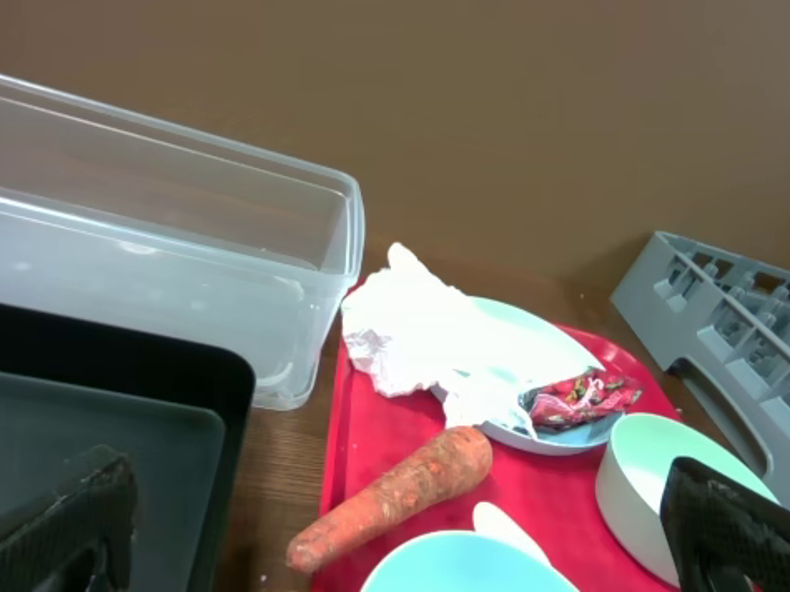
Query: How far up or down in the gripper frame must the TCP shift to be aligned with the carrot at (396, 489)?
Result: down by 14 centimetres
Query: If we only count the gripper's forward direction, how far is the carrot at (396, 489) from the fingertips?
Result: 13 centimetres
